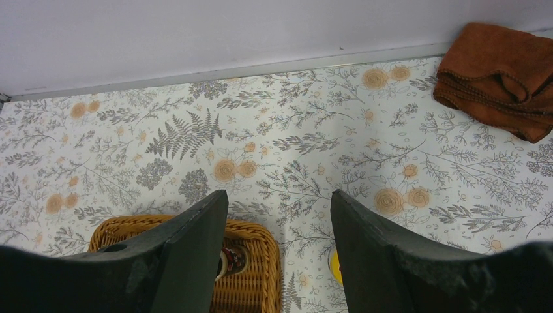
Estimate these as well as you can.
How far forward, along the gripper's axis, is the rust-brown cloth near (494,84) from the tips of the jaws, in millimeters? Around 239 mm to go.
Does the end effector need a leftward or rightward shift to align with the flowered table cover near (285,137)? From what I can see, right.
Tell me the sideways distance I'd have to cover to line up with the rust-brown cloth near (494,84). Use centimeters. Best guess: 29.2 cm to the right.
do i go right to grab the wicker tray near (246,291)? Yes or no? no
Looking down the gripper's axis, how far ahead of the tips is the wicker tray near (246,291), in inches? 1.2 in from the fingertips.
